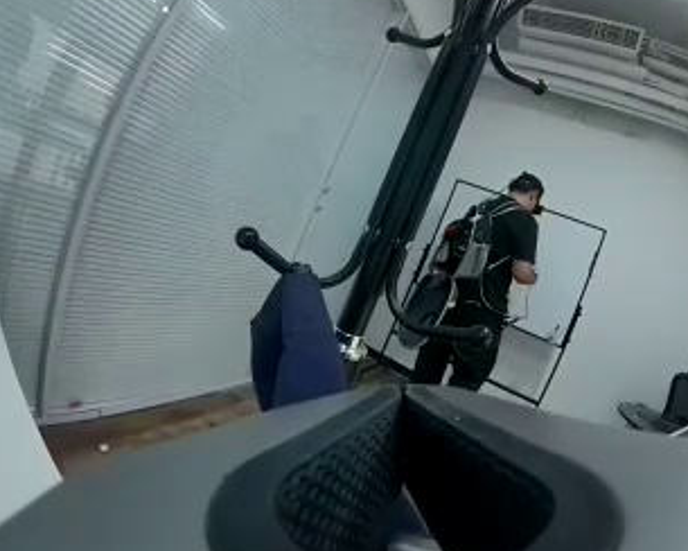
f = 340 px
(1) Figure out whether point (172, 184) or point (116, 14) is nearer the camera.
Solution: point (116, 14)
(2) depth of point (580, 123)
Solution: 2.11 metres
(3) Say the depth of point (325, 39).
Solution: 1.27 metres
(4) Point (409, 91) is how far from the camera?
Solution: 1.92 metres
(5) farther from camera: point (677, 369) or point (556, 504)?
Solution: point (677, 369)
